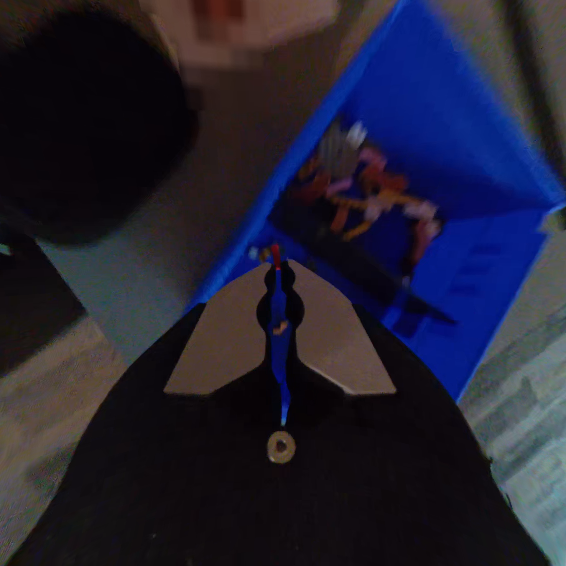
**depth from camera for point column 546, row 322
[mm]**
about 1273 millimeters

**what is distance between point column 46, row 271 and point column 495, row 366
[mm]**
about 1727 millimeters

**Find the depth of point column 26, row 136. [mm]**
about 184 millimeters

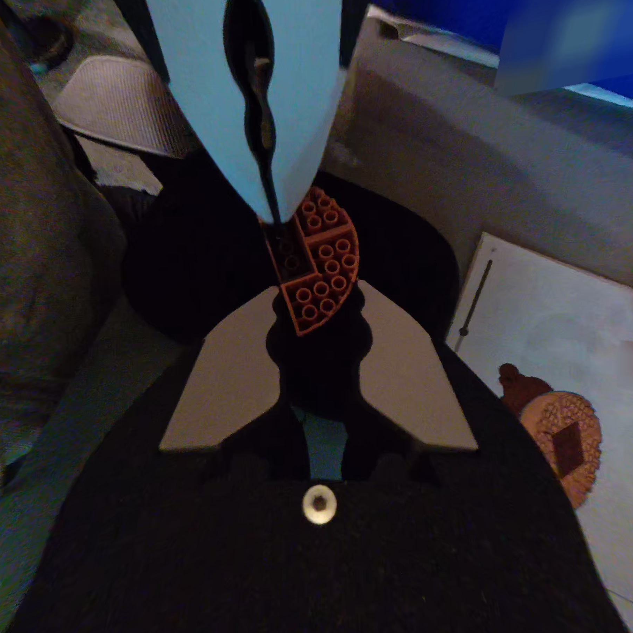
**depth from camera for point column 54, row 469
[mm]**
about 157 millimeters

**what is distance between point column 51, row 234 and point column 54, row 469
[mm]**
about 130 millimeters

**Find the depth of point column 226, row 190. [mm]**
about 164 millimeters

